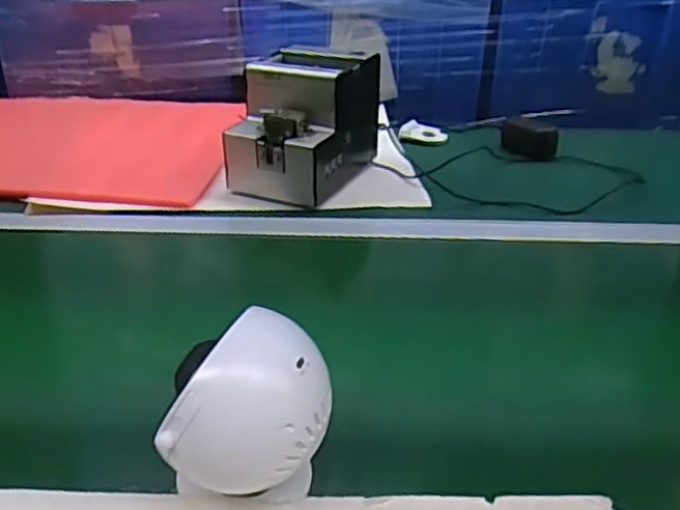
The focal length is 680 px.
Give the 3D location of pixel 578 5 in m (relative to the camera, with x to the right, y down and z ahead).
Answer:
(0.377, -0.395, 1.116)

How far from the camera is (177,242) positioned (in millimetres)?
1308

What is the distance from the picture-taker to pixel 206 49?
113.6 centimetres

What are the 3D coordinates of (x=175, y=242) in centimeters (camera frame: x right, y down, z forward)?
(-32.0, -2.5, 130.8)

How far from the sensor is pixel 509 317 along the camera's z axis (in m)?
1.341

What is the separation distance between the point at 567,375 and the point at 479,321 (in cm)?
19.3

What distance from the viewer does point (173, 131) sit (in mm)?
1052

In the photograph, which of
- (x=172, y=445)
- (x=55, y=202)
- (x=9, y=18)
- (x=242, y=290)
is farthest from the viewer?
(x=242, y=290)

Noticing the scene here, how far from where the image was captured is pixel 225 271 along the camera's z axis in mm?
1296

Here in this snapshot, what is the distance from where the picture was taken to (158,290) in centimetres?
134.5

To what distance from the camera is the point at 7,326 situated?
1.322 meters

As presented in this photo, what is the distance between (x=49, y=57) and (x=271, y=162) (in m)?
0.571

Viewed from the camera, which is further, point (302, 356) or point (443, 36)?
point (443, 36)

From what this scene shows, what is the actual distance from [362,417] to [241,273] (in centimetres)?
38.2

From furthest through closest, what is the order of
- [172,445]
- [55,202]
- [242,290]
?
1. [242,290]
2. [55,202]
3. [172,445]

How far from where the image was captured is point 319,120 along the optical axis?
0.830 metres

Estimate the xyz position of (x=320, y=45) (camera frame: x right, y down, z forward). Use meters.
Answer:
(-0.033, -0.350, 1.145)

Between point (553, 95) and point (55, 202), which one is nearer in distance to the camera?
point (55, 202)

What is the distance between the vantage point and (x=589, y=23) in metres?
1.131

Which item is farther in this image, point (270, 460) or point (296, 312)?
point (296, 312)

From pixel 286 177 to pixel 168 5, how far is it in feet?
1.603

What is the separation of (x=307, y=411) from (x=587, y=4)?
0.972 metres

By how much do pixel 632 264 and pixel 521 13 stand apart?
0.490 meters
